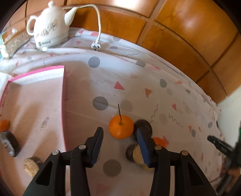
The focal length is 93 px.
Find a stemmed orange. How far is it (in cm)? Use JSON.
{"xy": [121, 128], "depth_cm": 13.4}
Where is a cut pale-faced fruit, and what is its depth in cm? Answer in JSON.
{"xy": [134, 154], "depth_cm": 12.8}
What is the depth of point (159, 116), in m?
0.21
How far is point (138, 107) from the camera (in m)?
0.20
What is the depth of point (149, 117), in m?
0.20
